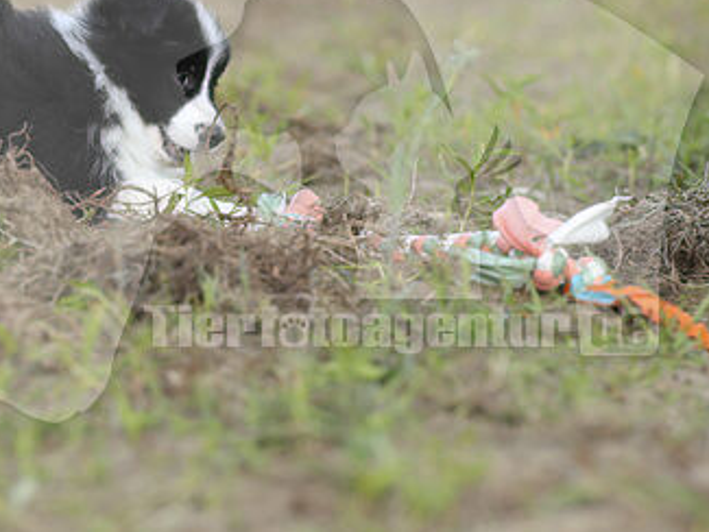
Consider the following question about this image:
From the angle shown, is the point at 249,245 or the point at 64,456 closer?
the point at 64,456

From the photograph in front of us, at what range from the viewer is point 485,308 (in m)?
2.57

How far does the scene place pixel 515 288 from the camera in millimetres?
2732

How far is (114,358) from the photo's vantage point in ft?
7.63

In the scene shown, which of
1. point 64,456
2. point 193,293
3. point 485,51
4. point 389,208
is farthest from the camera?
point 485,51

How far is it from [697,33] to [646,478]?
3.53 metres

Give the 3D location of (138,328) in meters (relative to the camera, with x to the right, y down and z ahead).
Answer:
(-0.43, 0.12, 2.42)

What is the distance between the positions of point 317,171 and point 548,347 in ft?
4.15

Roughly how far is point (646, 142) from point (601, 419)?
1.82 m

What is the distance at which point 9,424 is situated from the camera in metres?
2.13

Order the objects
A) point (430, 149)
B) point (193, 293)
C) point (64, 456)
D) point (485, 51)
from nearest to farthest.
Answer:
point (64, 456), point (193, 293), point (430, 149), point (485, 51)

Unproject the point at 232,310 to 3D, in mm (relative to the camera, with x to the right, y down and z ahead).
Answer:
(-249, 91, 2487)

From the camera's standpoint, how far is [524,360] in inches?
94.5

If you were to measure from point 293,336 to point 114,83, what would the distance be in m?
0.98

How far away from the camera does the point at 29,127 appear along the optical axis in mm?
2954

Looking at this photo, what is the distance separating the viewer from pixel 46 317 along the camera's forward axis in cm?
243

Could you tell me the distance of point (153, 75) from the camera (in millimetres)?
3054

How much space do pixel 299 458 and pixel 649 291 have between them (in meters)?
1.08

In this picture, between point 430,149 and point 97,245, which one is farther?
point 430,149

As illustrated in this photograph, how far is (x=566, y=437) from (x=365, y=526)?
44 centimetres

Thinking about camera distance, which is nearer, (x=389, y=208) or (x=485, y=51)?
(x=389, y=208)

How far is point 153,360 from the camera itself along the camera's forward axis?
7.63 ft

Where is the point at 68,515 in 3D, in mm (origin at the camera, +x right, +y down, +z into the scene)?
(-443, 386, 1897)
